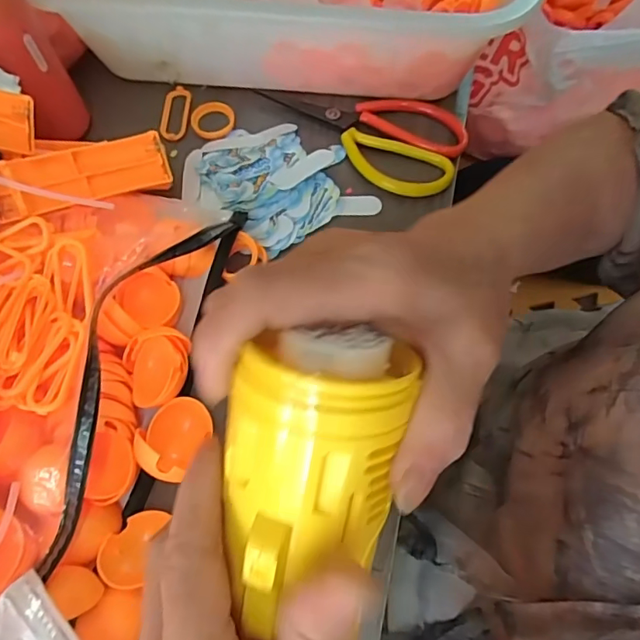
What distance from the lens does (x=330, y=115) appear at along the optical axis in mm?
398

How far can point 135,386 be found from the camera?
0.295 meters

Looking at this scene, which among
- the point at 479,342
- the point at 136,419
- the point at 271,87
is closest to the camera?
the point at 479,342

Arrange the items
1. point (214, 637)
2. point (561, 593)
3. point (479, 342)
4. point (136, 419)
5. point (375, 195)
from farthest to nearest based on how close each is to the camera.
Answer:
point (375, 195) → point (136, 419) → point (561, 593) → point (479, 342) → point (214, 637)

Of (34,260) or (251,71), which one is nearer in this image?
(34,260)

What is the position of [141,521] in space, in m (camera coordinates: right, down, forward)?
(-0.100, 0.114, 0.264)

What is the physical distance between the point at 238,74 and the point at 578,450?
370 millimetres

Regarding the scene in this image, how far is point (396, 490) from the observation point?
137mm

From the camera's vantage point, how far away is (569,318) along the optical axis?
0.442 m

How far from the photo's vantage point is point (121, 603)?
0.242 m

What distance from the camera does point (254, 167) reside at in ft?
1.220

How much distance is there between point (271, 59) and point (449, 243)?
11.12 inches

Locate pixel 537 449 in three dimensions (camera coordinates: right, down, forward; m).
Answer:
(0.118, 0.071, 0.256)

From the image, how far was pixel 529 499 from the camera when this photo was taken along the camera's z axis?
0.246m

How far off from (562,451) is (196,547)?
0.603 feet

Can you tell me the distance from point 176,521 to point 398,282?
0.099m

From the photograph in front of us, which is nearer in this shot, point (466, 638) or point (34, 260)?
point (466, 638)

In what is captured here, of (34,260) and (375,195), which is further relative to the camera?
(375,195)

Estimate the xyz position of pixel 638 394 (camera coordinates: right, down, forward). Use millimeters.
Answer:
(135, 32, 201)

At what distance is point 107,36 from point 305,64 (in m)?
0.151

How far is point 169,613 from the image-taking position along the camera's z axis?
0.129 metres

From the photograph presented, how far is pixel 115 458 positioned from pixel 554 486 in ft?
0.770

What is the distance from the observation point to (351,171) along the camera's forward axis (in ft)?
1.259
